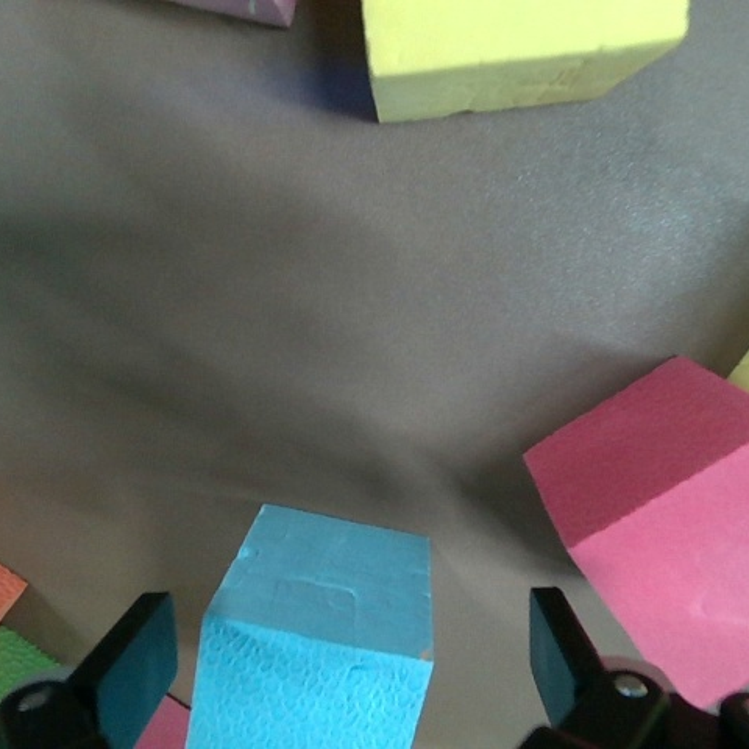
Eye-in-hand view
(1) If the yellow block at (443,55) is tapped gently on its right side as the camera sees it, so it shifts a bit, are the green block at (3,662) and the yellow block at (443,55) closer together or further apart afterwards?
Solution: closer together
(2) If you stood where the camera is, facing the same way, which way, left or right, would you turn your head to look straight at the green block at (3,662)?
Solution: left
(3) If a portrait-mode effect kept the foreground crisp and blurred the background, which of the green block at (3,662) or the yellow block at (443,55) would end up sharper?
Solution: the yellow block
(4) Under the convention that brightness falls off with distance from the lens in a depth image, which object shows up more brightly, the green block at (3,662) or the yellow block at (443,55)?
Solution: the yellow block
